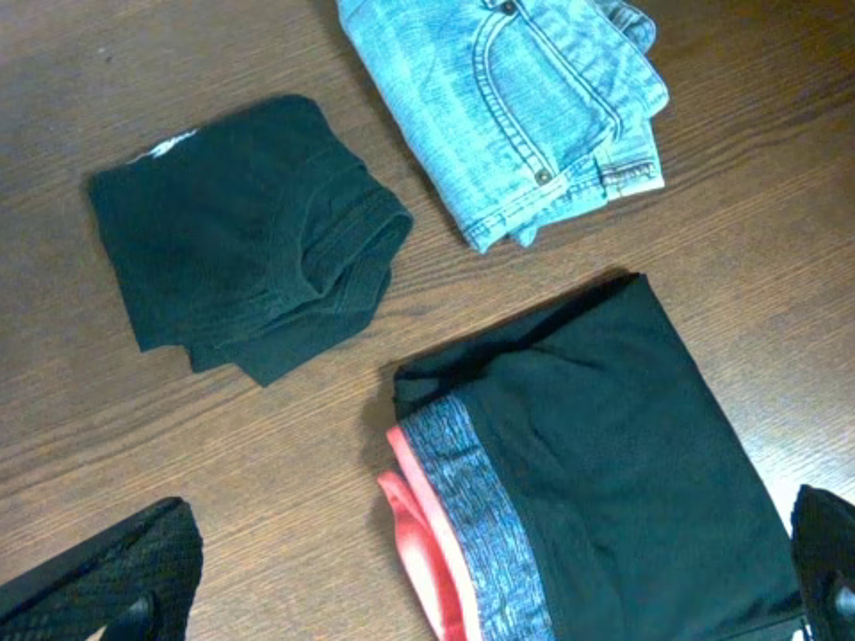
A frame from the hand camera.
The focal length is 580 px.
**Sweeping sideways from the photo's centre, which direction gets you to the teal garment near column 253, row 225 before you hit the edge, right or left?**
left

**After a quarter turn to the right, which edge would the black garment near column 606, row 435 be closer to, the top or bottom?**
bottom

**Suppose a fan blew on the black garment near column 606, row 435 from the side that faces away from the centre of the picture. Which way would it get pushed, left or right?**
left

